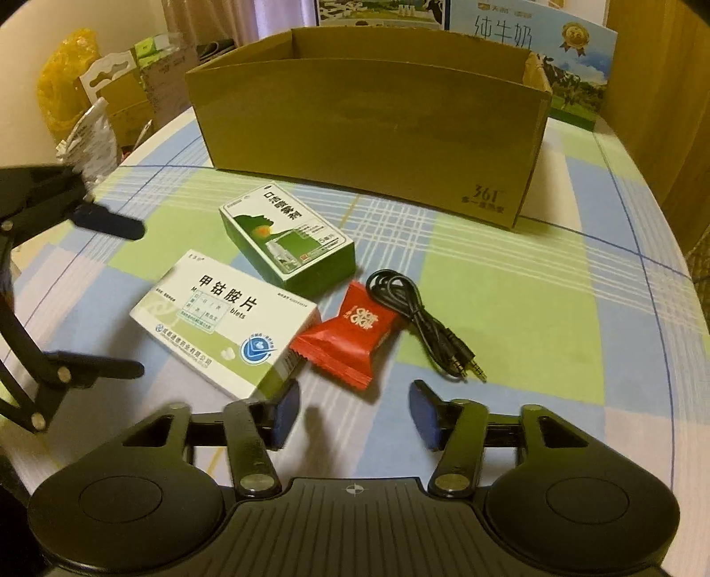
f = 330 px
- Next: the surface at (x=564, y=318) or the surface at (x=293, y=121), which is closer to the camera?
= surface at (x=564, y=318)
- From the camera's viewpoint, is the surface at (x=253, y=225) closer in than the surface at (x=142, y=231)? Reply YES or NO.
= NO
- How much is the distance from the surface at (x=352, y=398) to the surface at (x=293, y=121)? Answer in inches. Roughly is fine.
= 9
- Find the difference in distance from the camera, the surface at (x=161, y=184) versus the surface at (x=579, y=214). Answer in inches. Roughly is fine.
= 3
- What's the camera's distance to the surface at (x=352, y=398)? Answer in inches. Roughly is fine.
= 7
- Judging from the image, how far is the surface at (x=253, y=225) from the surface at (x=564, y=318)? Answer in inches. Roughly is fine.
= 10
